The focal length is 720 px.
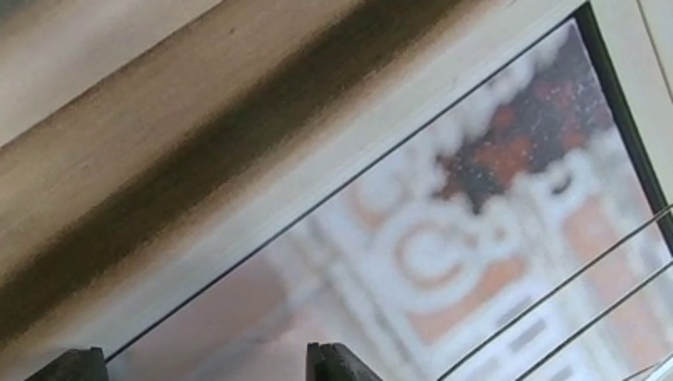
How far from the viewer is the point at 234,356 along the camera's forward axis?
0.521ft

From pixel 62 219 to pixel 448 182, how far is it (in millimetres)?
88

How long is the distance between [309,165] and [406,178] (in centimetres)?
2.4

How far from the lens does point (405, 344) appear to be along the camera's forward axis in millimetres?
176

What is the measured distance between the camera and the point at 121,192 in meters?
0.144

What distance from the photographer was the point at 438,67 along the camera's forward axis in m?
0.168

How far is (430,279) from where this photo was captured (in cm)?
17.6

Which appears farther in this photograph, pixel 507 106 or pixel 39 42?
pixel 507 106

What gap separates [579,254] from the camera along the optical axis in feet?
0.628

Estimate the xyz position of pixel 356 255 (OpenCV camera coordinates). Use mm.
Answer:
(4, 15, 167)

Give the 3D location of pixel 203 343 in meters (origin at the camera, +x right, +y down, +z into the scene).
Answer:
(-0.029, 0.034, 0.155)

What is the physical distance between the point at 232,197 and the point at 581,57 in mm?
91

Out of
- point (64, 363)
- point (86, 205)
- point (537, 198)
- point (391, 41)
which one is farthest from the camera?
point (537, 198)

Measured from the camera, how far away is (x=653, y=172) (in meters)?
0.196

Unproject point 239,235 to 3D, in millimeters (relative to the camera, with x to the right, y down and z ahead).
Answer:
(-21, 10, 155)

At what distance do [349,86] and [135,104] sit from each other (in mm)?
47

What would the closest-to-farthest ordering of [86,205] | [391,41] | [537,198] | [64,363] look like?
[64,363] → [86,205] → [391,41] → [537,198]

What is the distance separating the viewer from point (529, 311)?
7.42 inches

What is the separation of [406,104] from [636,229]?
75mm

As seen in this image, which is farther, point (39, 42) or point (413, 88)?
point (413, 88)

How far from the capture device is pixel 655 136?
195mm

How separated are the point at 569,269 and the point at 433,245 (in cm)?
4.1

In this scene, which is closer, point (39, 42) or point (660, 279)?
point (39, 42)
